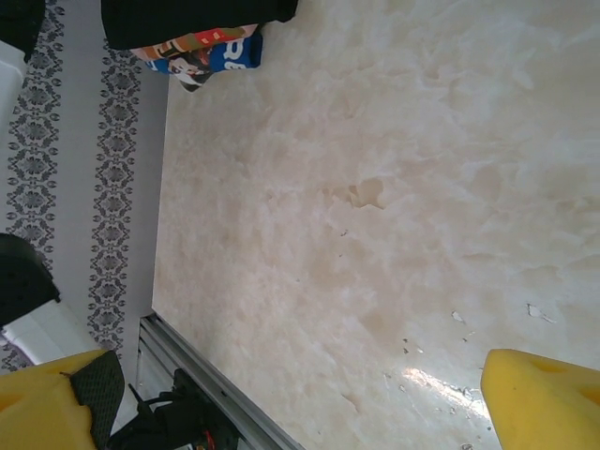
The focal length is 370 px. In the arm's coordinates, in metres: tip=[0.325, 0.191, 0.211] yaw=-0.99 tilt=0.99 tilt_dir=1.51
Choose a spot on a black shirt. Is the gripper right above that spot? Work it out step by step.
Black shirt: at (187, 15)
Going straight down, the gripper lands at: (554, 302)
Error right in the picture ≈ -0.302 m
Error up in the picture ≈ 0.295 m
Picture right, in the arm's axes = (cos(yaw), sin(yaw)) = (cos(-0.99), sin(-0.99)) = (0.549, -0.836)
Picture up, in the arm's axes = (-sin(yaw), cos(yaw)) = (0.836, 0.549)
Move = error right × picture right + error up × picture up = -0.302 × (0.549, -0.836) + 0.295 × (0.836, 0.549) = (0.081, 0.414) m
New position = tip + move = (0.325, 0.191) + (0.081, 0.414) = (0.406, 0.605) m
Length of the move = √(0.081² + 0.414²) = 0.422 m
Lined up (within 0.02 m)? 0.422 ≥ 0.02, so no
